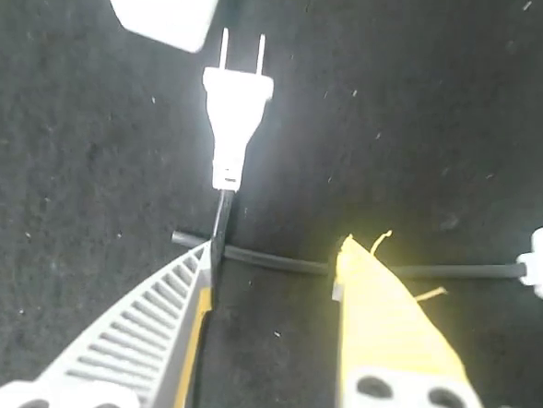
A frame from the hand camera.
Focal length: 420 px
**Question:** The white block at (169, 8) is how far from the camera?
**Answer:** Around 13.4 cm.

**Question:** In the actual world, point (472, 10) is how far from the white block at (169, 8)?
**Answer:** Around 11.6 cm.

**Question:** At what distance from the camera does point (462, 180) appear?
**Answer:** Around 16.6 cm.

